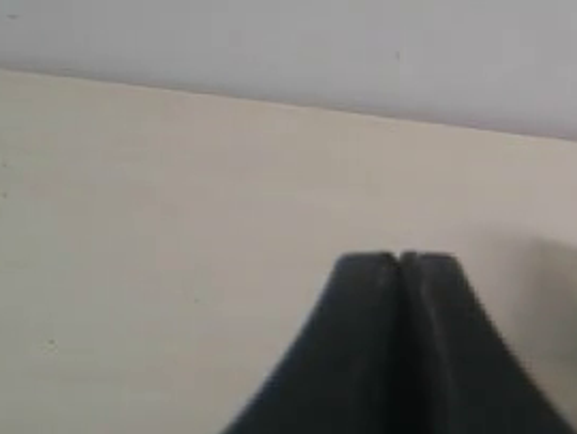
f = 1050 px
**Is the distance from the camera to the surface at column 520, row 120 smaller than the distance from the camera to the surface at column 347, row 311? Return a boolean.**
false

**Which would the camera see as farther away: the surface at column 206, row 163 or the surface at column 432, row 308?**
surface at column 206, row 163

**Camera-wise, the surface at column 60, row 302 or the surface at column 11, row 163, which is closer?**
surface at column 60, row 302

